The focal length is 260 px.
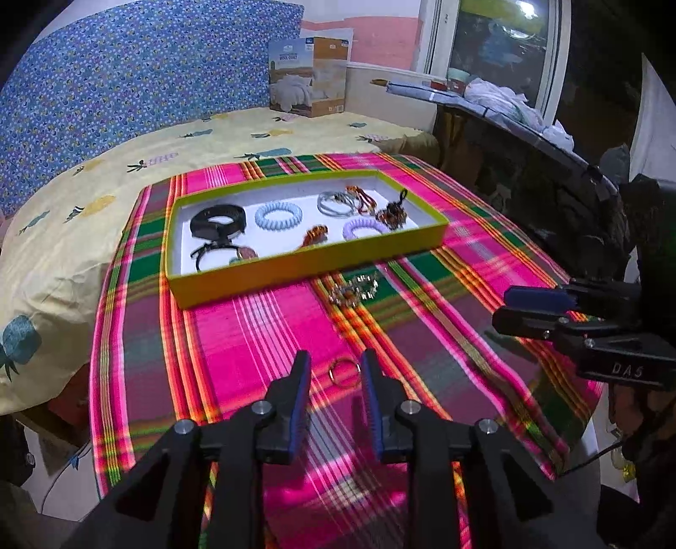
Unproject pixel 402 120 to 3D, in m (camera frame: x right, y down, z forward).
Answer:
(0.387, -0.961, 1.215)

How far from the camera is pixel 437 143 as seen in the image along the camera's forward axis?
1118 millimetres

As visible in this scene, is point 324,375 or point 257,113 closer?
point 324,375

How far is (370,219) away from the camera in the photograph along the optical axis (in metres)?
0.28

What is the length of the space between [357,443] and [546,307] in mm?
162

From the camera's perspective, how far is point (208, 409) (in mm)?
134

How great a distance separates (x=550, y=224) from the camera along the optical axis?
0.56m

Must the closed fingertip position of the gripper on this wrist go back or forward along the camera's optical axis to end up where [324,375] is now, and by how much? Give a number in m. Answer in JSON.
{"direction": "forward", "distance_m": 0.032}

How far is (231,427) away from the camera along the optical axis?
0.219 ft

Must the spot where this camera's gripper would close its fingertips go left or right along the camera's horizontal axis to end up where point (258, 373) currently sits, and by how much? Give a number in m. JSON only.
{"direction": "left", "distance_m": 0.049}

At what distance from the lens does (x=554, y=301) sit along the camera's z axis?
0.14 m

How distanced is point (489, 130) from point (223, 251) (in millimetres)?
1336

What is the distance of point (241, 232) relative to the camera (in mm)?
256

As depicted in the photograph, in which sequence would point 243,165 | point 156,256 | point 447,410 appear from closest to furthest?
1. point 447,410
2. point 156,256
3. point 243,165

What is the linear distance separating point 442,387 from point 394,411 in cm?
10.8

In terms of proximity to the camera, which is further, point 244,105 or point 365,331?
point 244,105

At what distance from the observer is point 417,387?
0.16 metres

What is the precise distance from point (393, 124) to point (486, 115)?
89.7 cm

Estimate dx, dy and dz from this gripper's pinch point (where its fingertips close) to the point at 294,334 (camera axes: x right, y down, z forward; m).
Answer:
(-0.028, -0.003, 0.052)

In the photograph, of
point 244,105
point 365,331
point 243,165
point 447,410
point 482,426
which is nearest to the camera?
point 482,426

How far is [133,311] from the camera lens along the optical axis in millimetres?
172

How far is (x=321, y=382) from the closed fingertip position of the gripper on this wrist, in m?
0.04

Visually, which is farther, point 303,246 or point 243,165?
point 243,165

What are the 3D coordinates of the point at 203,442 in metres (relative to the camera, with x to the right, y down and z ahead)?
(-0.041, 0.048, 0.064)

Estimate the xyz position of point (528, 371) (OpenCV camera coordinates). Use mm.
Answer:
(167, 70, 169)

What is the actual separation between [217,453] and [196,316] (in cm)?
14.0

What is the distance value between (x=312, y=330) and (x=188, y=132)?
128.6cm
